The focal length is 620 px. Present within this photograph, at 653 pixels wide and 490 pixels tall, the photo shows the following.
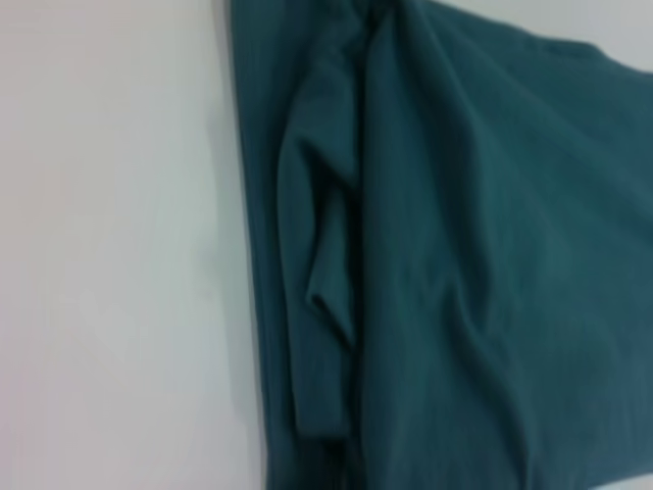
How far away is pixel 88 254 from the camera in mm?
190

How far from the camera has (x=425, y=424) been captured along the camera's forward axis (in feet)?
0.699

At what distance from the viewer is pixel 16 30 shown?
198 millimetres

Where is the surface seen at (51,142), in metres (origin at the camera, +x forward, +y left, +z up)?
(0.194, 0.083, 0.033)

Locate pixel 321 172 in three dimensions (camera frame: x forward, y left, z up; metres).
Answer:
(0.228, -0.001, 0.028)

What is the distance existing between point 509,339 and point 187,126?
0.147 meters

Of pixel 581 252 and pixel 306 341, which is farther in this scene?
pixel 581 252

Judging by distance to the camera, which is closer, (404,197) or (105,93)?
(105,93)

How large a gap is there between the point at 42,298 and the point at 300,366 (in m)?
0.082

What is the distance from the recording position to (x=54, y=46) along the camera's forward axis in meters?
0.203

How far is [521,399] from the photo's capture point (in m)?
0.240

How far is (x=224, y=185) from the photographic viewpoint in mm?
222

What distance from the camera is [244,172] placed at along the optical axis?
22.7 cm

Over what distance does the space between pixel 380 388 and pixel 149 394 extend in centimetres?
7.3

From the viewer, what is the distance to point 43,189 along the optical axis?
188 millimetres

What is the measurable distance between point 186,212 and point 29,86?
0.061m

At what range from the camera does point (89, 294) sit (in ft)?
0.614

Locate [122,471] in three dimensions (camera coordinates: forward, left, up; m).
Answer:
(0.179, 0.056, -0.063)

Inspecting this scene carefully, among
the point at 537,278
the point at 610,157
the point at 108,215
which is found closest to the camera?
the point at 108,215

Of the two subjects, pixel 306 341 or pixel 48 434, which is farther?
pixel 306 341

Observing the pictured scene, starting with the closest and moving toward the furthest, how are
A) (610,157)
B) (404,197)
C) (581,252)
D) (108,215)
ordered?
(108,215)
(404,197)
(581,252)
(610,157)

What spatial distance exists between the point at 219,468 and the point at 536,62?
0.257m

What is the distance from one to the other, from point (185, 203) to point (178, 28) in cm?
6.9
